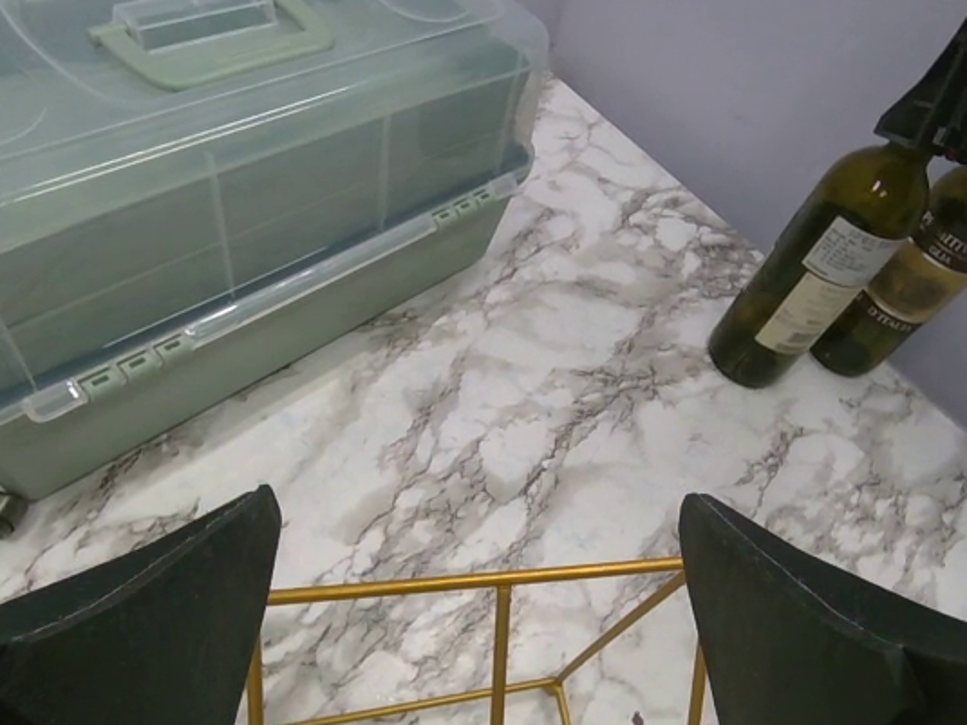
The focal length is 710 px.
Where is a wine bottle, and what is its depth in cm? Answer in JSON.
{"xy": [868, 203], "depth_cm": 47.4}
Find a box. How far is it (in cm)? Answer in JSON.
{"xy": [176, 163], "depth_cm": 32.7}
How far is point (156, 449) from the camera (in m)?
0.462
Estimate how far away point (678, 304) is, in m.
0.664
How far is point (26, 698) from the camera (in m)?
0.071
